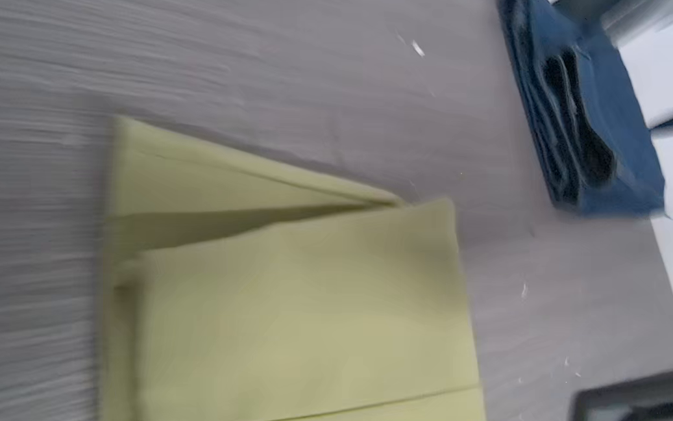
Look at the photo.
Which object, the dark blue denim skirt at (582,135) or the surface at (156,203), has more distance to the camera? The dark blue denim skirt at (582,135) is the more distant one.
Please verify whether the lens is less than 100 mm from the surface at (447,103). No.
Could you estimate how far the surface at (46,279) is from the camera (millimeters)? About 191 mm from the camera.
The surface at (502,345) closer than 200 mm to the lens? No.
